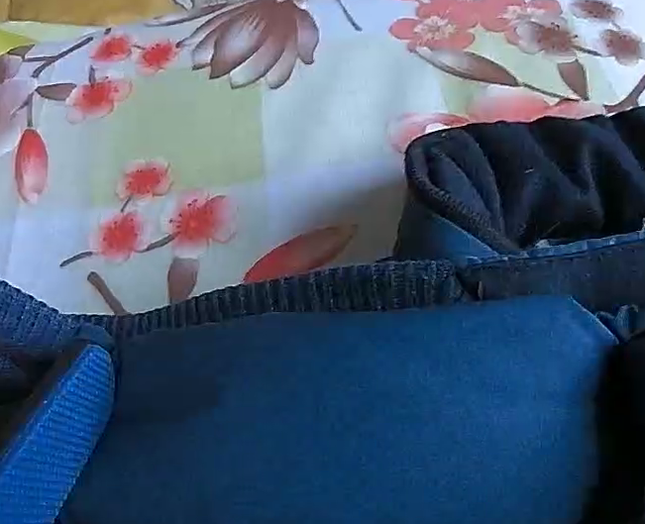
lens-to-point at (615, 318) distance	11.1 centimetres.
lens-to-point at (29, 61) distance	22.1 centimetres.
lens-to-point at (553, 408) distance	9.8 centimetres.
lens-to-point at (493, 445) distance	9.4 centimetres.
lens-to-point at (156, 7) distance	52.9 centimetres.
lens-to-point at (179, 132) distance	19.1 centimetres.
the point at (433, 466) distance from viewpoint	9.3 centimetres.
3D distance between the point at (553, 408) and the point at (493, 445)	1.3 centimetres.
